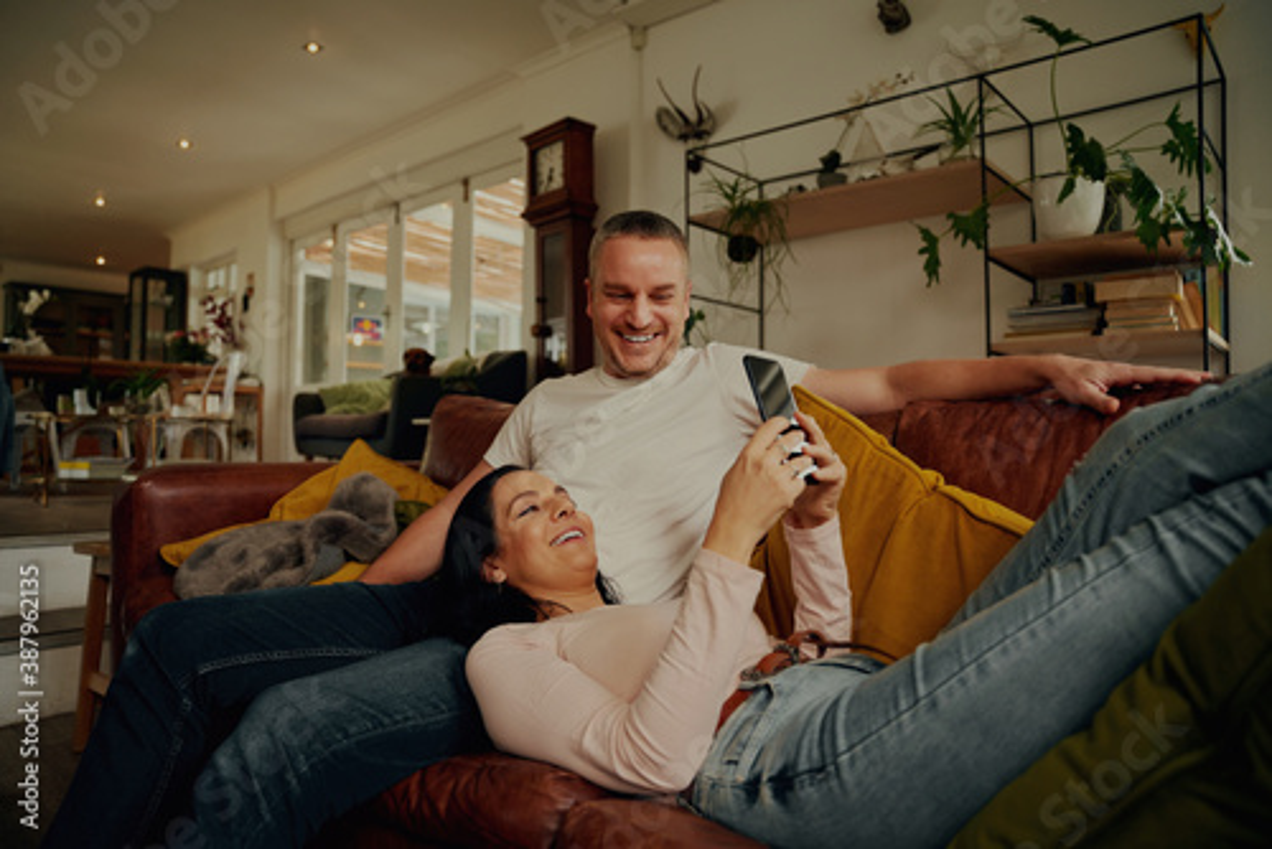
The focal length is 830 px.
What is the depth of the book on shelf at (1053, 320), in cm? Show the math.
Edges: (1006, 321), (1101, 316)
Real span ≈ 31.6 cm
Span in the image = sqrt((1101 - 1006)^2 + (321 - 316)^2) = 95 px
Distance = focal length * real span / span in the image = 830 * 31.6 / 95 = 276.1 cm
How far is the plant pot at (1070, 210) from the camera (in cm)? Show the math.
Edges: (1033, 206), (1104, 206)
Real span ≈ 22.8 cm
Span in the image = 1104 - 1033 = 71 px
Distance = focal length * real span / span in the image = 830 * 22.8 / 71 = 266.5 cm
